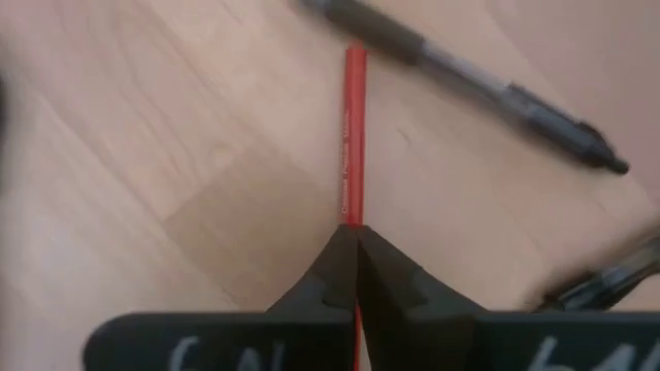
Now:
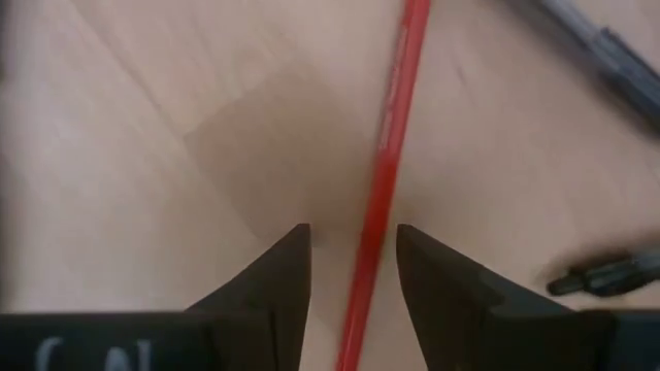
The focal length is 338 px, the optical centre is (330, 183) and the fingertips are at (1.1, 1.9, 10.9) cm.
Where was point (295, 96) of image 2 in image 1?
[260, 173]
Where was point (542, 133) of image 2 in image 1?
[486, 176]
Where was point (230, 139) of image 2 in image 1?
[206, 219]
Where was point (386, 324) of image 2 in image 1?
out of view
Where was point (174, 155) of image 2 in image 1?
[155, 239]
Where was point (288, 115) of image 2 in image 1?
[256, 191]
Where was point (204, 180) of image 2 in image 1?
[184, 259]
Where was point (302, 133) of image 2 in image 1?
[270, 205]
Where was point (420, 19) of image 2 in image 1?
[359, 99]
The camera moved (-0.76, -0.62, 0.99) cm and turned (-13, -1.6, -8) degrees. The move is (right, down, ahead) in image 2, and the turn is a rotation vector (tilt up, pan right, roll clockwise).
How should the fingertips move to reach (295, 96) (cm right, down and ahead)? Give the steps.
Same point in image 1: (260, 173)
Lens distortion: small
Corrected for the turn = (260, 173) rotated by (13, 1.6, 8) degrees = (275, 85)
Disparity in x = 275 − 295 = -20 px
Pixels from centre = 275 − 330 = -55 px
Depth = (focal length × move right − pixels from centre × move ahead) / disparity = (338 × (-0.76) − (-55) × 0.99) / (-20) = (-256.88 − (-54.45)) / (-20) = -202.43 / (-20) = 10.1 cm
Right of the camera = (x − centre x) × depth / focal length = (295 − 330) × 10.1 / 338 = -1.0 cm
Down from the camera = (y − centre y) × depth / focal length = (96 − 183) × 10.1 / 338 = -2.6 cm
Offset = (right, down, depth) − fingertips = (-1.0, -2.6, 10.1) − (1.1, 1.9, 10.9) = (-2.1, -4.5, -0.8) cm
Between the fingers? no
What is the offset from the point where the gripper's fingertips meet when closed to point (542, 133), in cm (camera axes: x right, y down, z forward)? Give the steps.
Same point in image 1: (486, 176)
Lens distortion: small
Corrected for the turn = (486, 176) rotated by (13, 1.6, 8) degrees = (506, 121)
Disparity in x = 506 − 542 = -36 px
Pixels from centre = 506 − 330 = 176 px
Depth = (focal length × move right − pixels from centre × move ahead) / disparity = (338 × (-0.76) − 176 × 0.99) / (-36) = (-256.88 − 174.24) / (-36) = -431.12 / (-36) = 12.0 cm
Right of the camera = (x − centre x) × depth / focal length = (542 − 330) × 12.0 / 338 = 7.5 cm
Down from the camera = (y − centre y) × depth / focal length = (133 − 183) × 12.0 / 338 = -1.8 cm
Offset = (right, down, depth) − fingertips = (7.5, -1.8, 12.0) − (1.1, 1.9, 10.9) = (6.4, -3.7, 1.1) cm
Between the fingers? no
